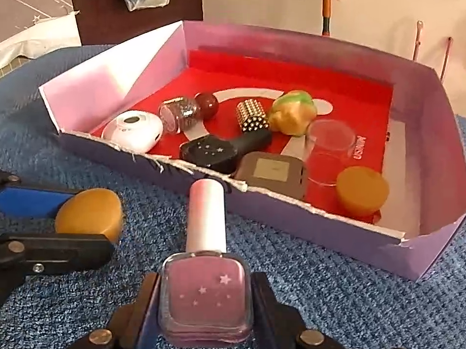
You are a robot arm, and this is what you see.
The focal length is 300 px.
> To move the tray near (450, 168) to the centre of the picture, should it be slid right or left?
left
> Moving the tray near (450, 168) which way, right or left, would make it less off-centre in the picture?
left
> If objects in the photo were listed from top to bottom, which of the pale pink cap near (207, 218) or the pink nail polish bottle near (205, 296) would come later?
the pink nail polish bottle
